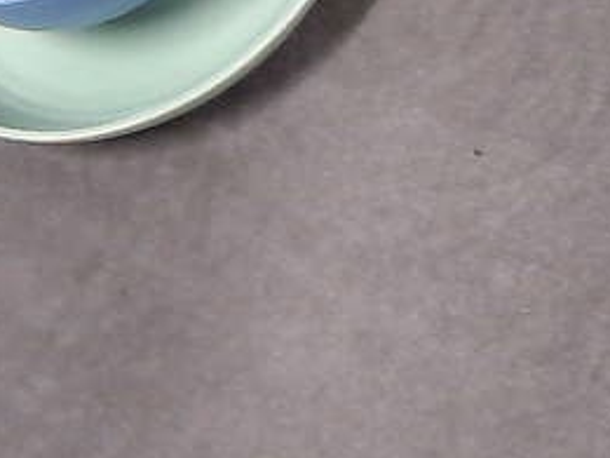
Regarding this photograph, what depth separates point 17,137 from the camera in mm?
352

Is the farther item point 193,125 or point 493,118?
point 193,125

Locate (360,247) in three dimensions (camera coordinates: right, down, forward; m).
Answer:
(0.017, 0.006, 0.332)

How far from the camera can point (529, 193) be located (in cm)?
32.5

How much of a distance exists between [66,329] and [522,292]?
5.82 inches

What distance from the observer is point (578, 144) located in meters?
0.326

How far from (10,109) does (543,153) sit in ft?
0.610

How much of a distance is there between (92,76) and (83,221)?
0.181ft

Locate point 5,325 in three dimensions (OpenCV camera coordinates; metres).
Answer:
(-0.102, 0.033, 0.355)

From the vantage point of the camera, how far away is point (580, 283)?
1.023ft

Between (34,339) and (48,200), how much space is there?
0.166ft

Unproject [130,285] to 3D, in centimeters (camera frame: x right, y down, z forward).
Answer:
(-5.8, 1.9, 34.8)

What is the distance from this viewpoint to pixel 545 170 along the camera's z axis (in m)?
0.326

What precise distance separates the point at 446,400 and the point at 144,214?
0.120m

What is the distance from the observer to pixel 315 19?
36.4 cm

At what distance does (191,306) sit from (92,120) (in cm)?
7.5

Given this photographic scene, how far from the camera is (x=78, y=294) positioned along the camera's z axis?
0.352m

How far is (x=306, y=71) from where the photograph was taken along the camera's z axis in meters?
0.358

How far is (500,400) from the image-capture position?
1.003ft
